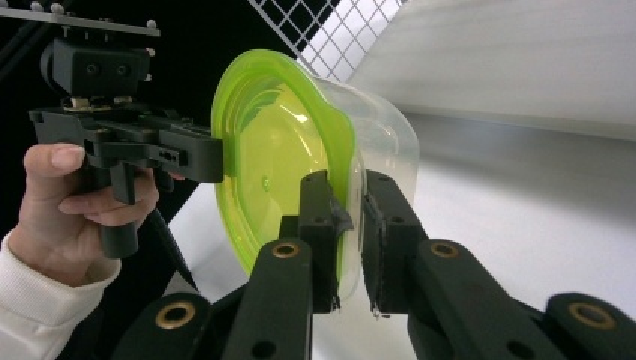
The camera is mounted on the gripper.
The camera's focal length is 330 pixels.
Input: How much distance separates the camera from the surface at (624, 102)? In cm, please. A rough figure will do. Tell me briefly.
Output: The camera sees the surface at (624, 102) at a depth of 18 centimeters.
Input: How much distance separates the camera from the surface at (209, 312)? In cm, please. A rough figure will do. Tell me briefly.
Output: The camera sees the surface at (209, 312) at a depth of 6 centimeters.
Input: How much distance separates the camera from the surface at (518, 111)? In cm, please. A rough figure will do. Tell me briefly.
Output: The camera sees the surface at (518, 111) at a depth of 22 centimeters.
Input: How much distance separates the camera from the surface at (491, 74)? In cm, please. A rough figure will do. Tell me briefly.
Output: The camera sees the surface at (491, 74) at a depth of 25 centimeters.
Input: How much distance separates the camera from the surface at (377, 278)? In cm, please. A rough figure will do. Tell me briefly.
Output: The camera sees the surface at (377, 278) at a depth of 8 centimeters.
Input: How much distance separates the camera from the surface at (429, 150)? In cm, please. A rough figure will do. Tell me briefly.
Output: The camera sees the surface at (429, 150) at a depth of 26 centimeters.
